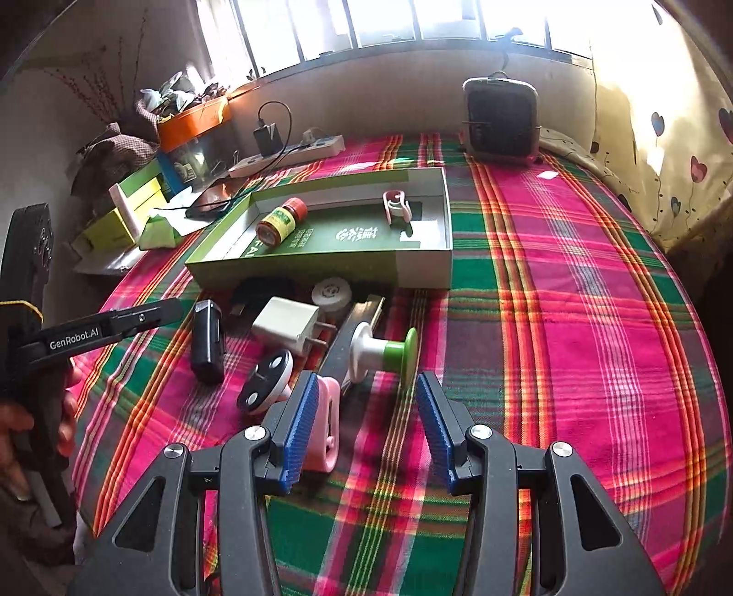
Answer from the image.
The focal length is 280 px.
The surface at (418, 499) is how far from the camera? 11.0 cm
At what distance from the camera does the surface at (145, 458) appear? 13.9 cm
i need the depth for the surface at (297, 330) 17.2 cm
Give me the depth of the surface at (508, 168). 33.1 cm
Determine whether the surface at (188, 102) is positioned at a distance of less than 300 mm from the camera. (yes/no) No
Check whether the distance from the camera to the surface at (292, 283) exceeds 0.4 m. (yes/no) No
